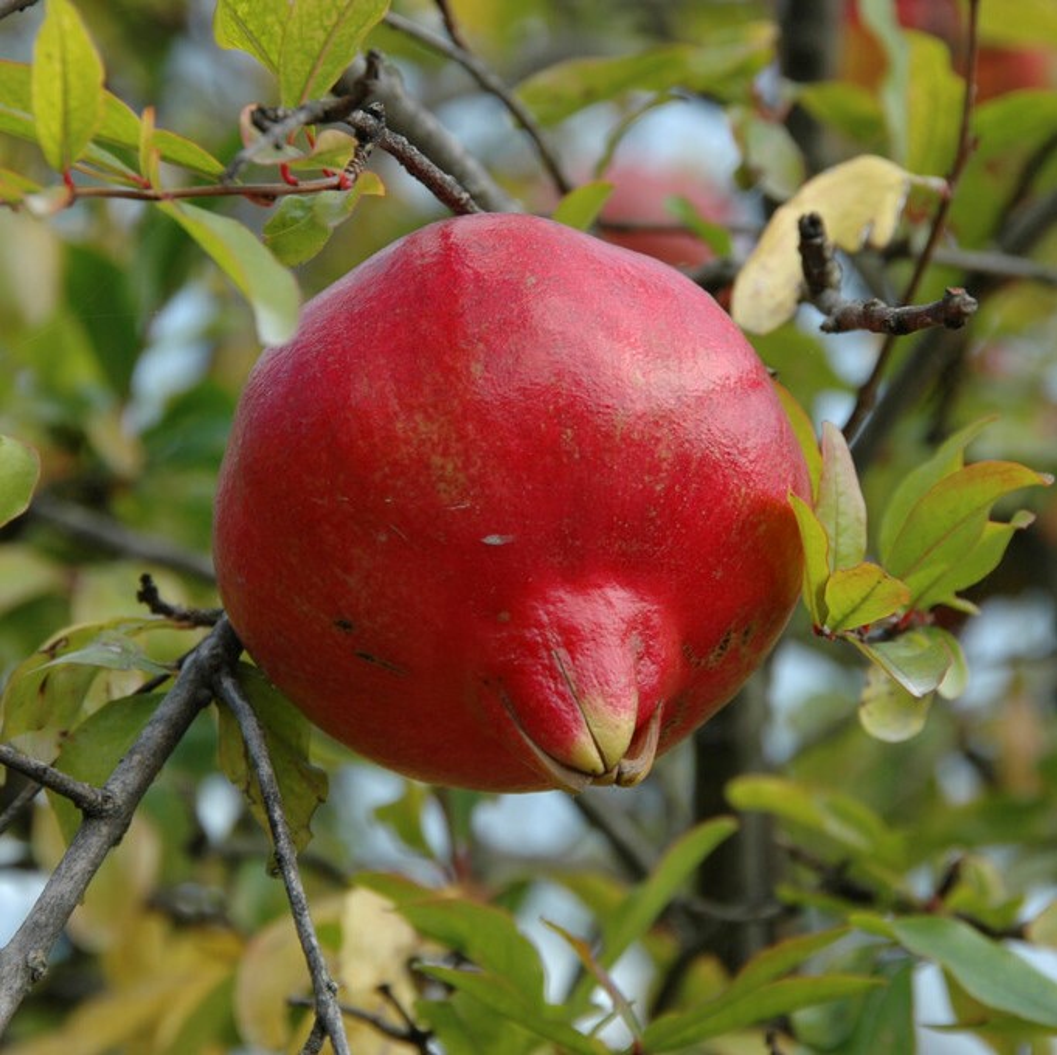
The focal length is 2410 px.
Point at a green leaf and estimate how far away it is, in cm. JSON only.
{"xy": [651, 72], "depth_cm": 55.5}
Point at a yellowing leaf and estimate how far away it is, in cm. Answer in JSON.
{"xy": [848, 227], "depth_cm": 45.4}
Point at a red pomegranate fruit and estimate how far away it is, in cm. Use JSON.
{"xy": [508, 508], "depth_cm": 34.3}
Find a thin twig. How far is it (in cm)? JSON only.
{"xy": [286, 863], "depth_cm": 35.7}
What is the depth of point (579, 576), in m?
0.350
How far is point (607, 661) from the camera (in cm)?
34.9
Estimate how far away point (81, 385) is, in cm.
64.9
